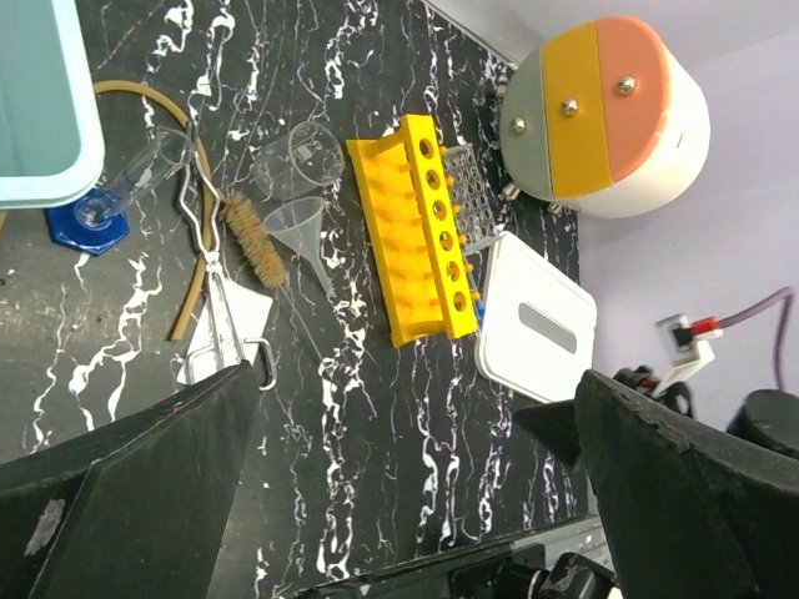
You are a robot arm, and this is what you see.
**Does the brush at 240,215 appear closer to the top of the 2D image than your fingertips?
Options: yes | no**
yes

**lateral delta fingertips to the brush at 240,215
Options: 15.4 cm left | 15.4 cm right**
15.4 cm left

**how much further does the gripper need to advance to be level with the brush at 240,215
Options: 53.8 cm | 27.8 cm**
27.8 cm

